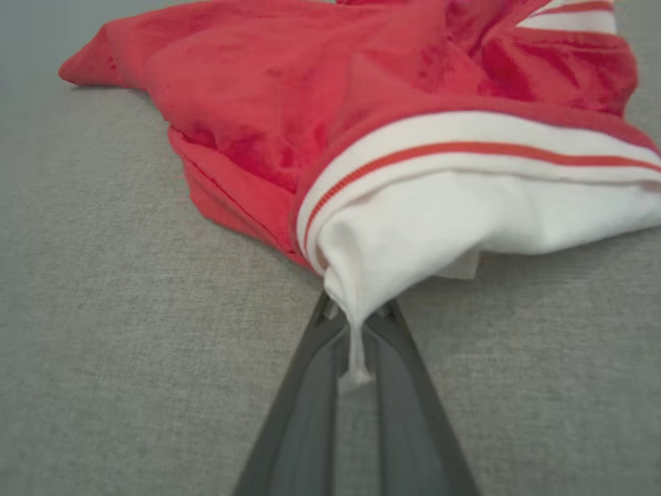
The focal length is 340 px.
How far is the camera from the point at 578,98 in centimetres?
12.5

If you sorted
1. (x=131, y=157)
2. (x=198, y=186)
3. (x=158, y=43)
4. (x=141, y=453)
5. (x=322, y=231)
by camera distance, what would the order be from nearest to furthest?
(x=322, y=231) → (x=141, y=453) → (x=198, y=186) → (x=131, y=157) → (x=158, y=43)

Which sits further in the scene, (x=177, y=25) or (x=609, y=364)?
(x=177, y=25)

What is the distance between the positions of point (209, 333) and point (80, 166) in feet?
0.550

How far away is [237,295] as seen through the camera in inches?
5.34

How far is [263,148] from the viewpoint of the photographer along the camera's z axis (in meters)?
0.152

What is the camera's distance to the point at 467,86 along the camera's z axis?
151mm

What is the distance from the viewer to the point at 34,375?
141mm

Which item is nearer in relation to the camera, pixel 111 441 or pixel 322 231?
pixel 322 231

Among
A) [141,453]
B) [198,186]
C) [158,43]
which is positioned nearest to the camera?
[141,453]

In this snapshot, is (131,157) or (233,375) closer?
(233,375)

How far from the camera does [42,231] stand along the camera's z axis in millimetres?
190

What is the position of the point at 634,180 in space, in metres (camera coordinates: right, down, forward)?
(0.096, -0.021, 0.100)

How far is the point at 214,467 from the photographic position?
0.108 metres

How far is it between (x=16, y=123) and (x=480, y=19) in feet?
1.266

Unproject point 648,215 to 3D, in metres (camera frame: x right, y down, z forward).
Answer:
(0.105, -0.011, 0.105)

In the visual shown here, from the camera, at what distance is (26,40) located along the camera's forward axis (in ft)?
2.380

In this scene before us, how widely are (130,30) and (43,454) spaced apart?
0.874 ft

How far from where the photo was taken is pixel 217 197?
0.151 m

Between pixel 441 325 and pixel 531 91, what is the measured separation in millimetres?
102

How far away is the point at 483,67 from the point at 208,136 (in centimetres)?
13.8

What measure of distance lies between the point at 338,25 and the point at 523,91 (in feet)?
0.381

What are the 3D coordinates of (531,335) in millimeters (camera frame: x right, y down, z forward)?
(63, 27, 104)
